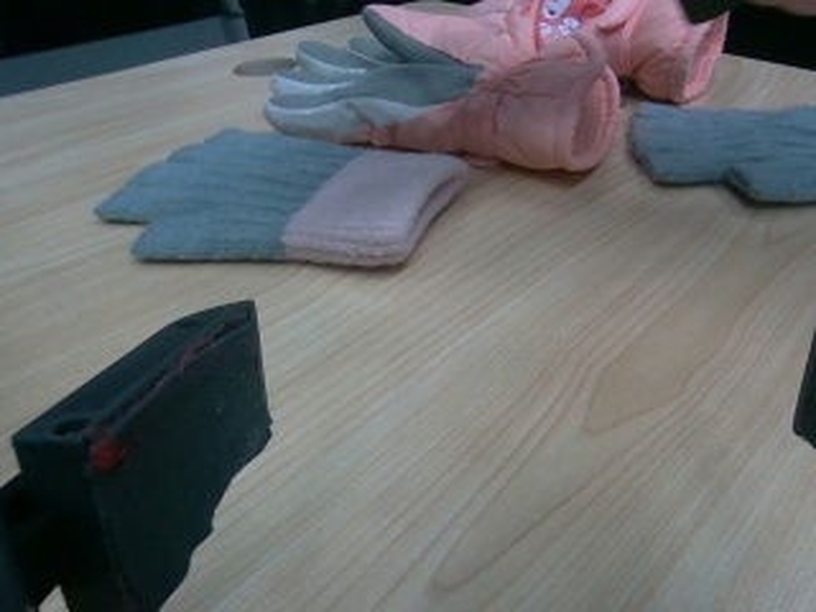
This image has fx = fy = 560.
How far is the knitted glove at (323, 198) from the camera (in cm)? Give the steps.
Actual size ≈ 15.6 cm
Endpoints: (116, 193), (447, 201)
Size in pixels = √((447 − 116)² + (201 − 193)²) = 331 px
Distance = focal length × actual size / size in pixels = 560 × 15.6 / 331 = 26.4 cm
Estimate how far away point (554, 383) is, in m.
0.171
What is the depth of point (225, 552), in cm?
13.2
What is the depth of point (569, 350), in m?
0.182
